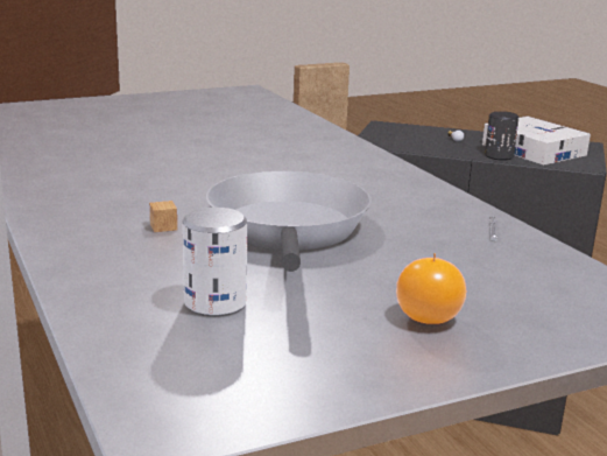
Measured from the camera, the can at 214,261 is 0.96 meters away.
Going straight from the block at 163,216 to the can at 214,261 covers 0.28 meters.
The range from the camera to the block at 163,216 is 1.22 meters.
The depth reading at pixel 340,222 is 1.16 meters.
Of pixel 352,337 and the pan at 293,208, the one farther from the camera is the pan at 293,208.
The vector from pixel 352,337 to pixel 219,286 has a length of 0.16 meters.
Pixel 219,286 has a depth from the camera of 0.97 meters.
